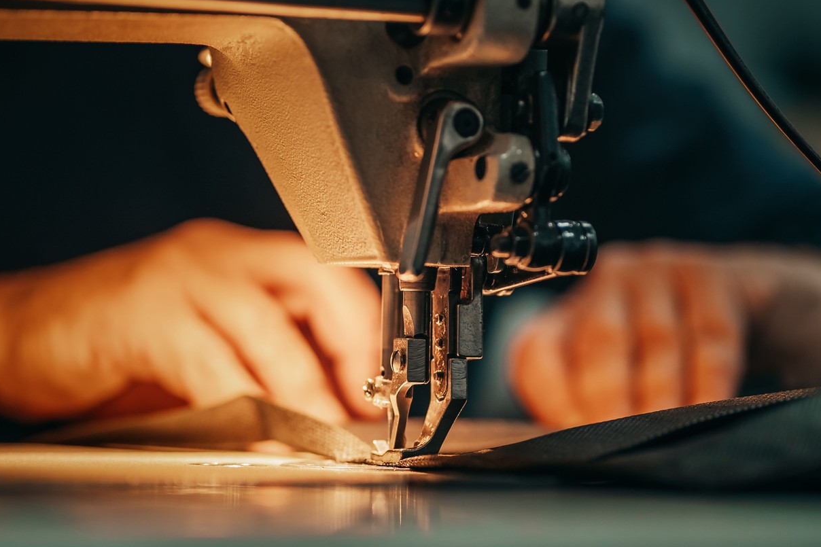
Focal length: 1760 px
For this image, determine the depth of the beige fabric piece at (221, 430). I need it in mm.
542 mm
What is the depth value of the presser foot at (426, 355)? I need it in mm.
483 mm
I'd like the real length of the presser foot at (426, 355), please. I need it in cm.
5.4 cm
